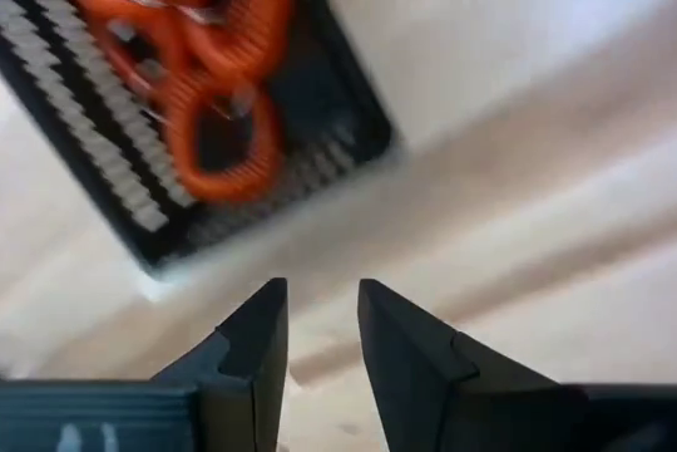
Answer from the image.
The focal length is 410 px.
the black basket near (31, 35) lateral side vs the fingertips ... left
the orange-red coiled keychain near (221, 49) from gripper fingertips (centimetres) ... 10.7
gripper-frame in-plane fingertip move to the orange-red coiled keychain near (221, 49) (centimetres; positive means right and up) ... (-3.8, 6.7)
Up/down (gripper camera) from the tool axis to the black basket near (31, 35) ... up
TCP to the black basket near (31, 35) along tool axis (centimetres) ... 7.6
